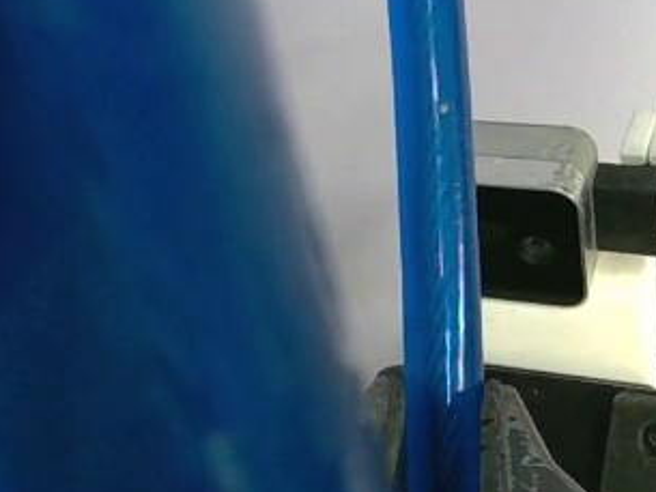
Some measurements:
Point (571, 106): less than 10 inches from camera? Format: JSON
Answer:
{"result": false}
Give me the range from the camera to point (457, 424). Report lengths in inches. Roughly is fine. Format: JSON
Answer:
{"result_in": 5}
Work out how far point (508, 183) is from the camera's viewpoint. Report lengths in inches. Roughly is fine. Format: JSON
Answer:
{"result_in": 8}
